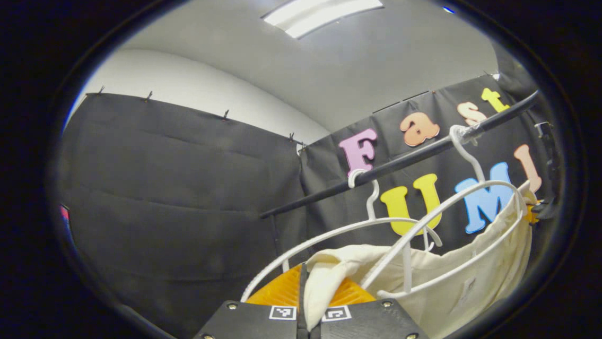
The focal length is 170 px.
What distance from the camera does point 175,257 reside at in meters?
0.463

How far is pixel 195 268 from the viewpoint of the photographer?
0.500m

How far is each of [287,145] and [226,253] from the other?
3.246 feet

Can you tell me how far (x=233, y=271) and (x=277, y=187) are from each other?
618 millimetres

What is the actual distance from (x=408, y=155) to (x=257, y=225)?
786mm

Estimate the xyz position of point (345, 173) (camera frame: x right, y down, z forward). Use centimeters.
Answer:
(26.8, 2.8, 100.6)

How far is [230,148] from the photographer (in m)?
0.948

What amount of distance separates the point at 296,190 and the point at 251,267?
628 mm

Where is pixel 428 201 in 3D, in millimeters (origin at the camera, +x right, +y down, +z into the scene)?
(572, 157, 590)

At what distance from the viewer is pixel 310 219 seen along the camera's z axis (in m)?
0.995

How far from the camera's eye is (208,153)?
0.825 m

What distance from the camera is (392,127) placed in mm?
919

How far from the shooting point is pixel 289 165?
4.022ft

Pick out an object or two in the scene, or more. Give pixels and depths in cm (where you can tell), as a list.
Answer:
- black rail [404,159]: 21.6 cm
- cream garment [447,281]
- white hanger [450,205]

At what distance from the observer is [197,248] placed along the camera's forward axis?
0.551m

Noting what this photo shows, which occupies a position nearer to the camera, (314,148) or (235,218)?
(235,218)

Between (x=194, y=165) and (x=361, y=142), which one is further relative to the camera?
(x=361, y=142)

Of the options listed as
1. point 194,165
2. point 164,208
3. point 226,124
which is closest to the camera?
point 164,208
